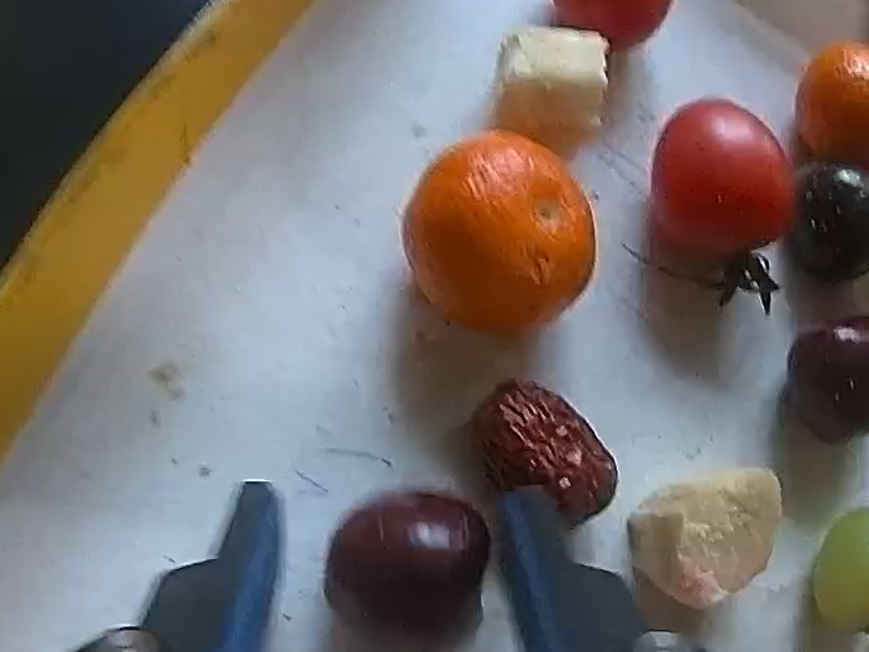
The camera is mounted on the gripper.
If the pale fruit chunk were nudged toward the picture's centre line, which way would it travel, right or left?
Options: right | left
left
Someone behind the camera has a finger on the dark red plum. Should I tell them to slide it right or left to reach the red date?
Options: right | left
right
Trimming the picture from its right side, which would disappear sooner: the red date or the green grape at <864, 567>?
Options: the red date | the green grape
the green grape
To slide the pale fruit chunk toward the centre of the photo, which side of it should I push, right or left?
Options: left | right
right
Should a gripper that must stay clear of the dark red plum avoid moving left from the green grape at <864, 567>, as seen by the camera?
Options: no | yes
yes
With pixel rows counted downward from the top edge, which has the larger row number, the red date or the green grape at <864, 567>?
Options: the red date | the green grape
the green grape
